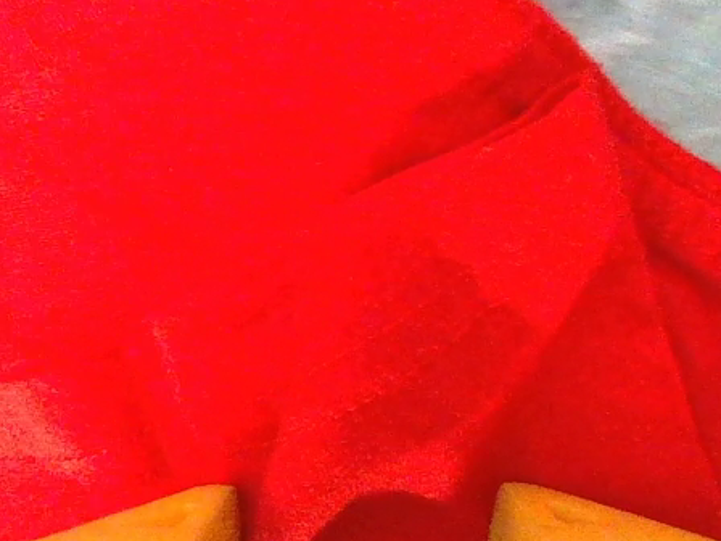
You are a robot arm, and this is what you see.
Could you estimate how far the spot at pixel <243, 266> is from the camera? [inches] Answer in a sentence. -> The spot at pixel <243, 266> appears at a camera distance of 3.7 in.
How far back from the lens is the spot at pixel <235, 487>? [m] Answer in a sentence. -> Measured from the camera, the spot at pixel <235, 487> is 0.093 m away.
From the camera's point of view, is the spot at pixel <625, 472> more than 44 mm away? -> yes
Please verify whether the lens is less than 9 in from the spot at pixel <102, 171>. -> yes
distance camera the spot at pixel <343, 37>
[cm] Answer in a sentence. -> The range from the camera to the spot at pixel <343, 37> is 8.9 cm.
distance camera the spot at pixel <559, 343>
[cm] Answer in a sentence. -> In camera coordinates, the spot at pixel <559, 343> has a depth of 8.5 cm.
